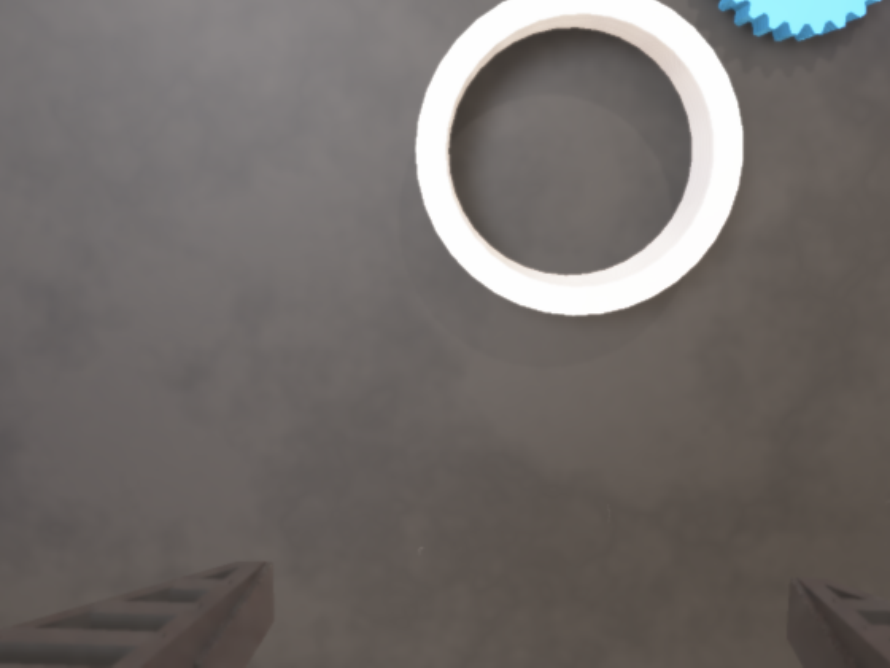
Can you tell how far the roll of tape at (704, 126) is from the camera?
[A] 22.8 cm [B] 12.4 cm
[A]
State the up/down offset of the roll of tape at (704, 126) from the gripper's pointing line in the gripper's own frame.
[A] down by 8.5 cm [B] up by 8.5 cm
[B]
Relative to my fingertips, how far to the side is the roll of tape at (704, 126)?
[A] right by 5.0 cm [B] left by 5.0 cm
[A]
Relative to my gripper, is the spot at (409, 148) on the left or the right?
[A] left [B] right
[A]
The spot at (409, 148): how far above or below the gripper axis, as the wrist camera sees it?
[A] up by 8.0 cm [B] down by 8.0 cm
[A]
